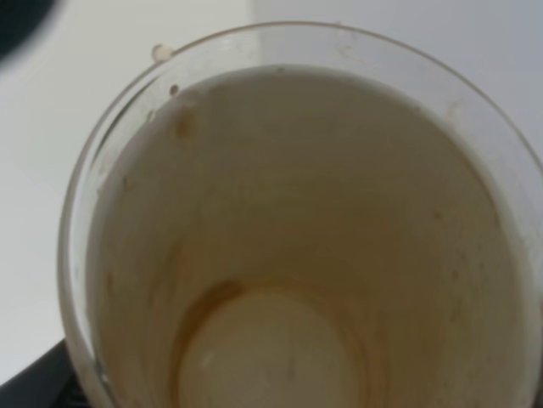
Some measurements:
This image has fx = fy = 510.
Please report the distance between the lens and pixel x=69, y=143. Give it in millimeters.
about 254 millimeters
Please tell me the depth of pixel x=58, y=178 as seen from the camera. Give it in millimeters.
about 258 millimeters
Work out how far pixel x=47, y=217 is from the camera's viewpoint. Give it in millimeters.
about 264 millimeters
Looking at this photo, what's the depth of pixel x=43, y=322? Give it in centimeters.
about 30.3 centimeters
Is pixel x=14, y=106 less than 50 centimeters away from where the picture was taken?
yes
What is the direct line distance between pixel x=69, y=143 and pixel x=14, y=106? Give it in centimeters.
about 4.0 centimeters
